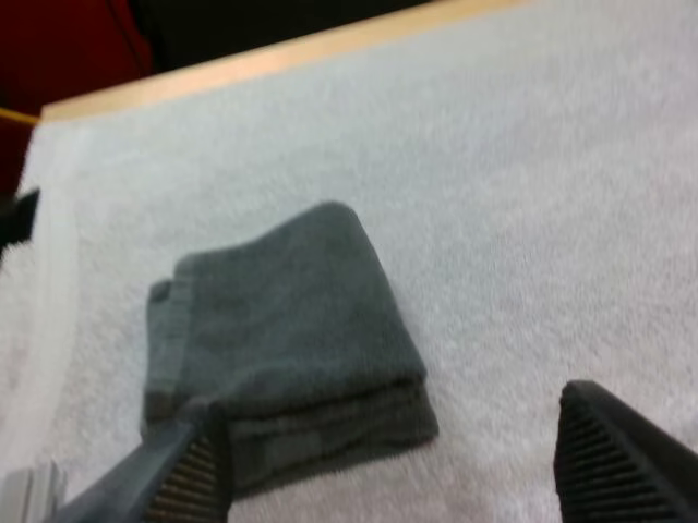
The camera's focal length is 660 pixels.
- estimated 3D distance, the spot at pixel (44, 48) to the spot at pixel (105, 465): 39.5 in
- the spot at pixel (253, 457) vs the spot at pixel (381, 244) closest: The spot at pixel (253, 457)
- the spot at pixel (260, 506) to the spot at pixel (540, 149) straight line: 12.5 in
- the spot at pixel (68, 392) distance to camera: 15.8 in
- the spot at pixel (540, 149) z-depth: 19.3 in
